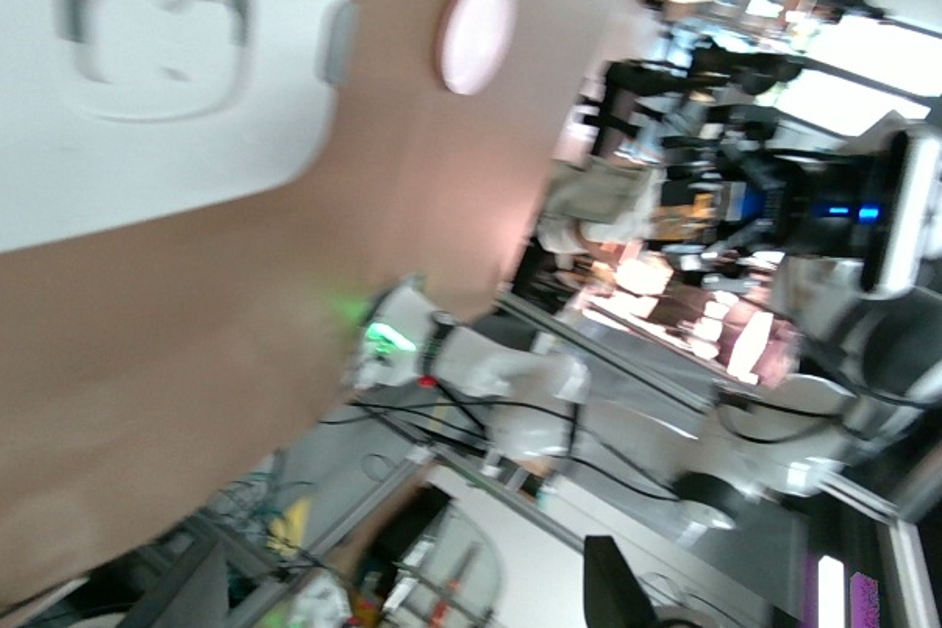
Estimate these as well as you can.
Q1. depth from camera for the white box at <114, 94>
Options: 52.4 cm | 35.3 cm
A1. 35.3 cm

Q2. What is the vertical displacement of the white box from the gripper axis in the tool frame?
Options: down by 17.7 cm | up by 17.7 cm
A2. up by 17.7 cm

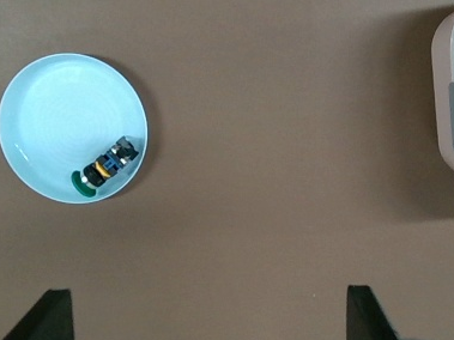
Q3. depth from camera for the small black green-capped switch at <103, 167>
Options: 54.0 cm | 29.3 cm
A3. 54.0 cm

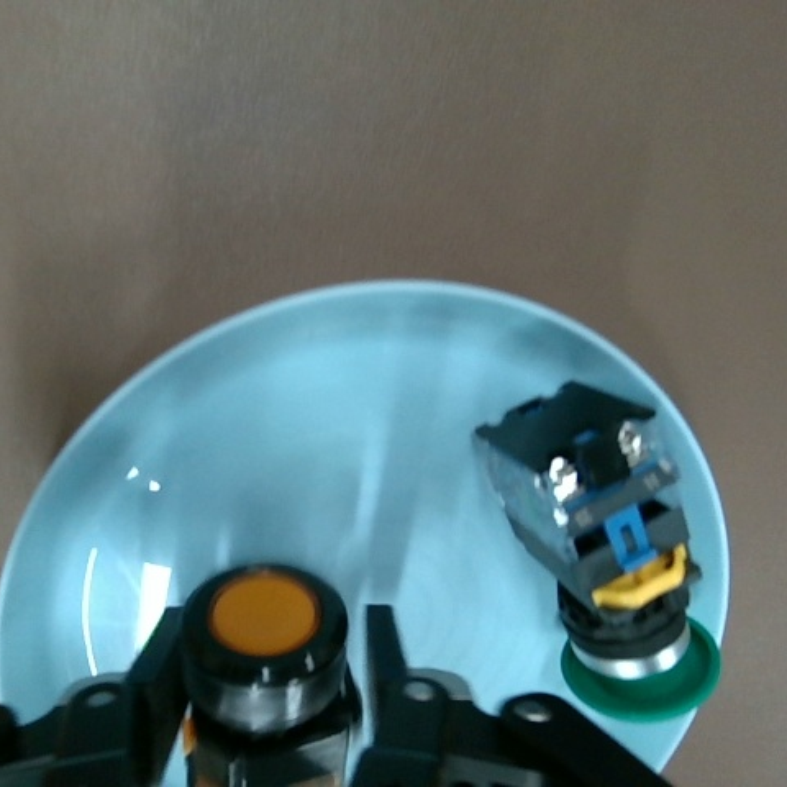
Q4. depth from camera for the orange switch at <263, 620>
Options: 3.3 cm | 6.6 cm | 26.2 cm | 13.2 cm
A4. 13.2 cm

